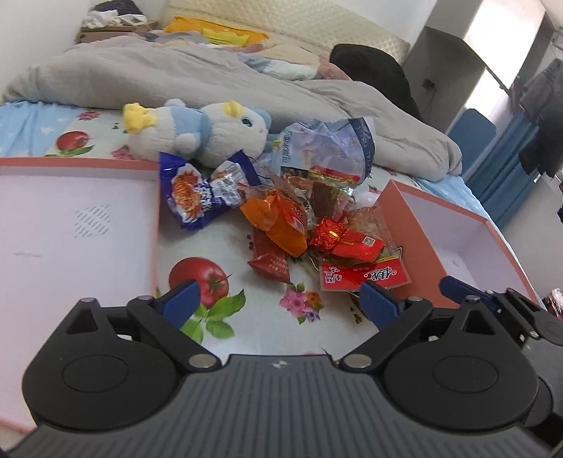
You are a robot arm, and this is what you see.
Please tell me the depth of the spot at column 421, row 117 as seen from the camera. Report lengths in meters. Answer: 1.14 m
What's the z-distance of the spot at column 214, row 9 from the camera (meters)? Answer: 1.27 m
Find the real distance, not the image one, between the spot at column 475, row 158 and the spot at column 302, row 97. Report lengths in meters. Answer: 1.57 m
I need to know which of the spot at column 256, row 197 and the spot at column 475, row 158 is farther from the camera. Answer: the spot at column 475, row 158
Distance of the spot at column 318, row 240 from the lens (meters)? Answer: 0.35 m
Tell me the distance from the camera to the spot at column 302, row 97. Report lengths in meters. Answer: 0.68 m
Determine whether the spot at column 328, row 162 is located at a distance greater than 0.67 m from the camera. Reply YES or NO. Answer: NO
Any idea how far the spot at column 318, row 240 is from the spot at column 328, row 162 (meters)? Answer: 0.18 m
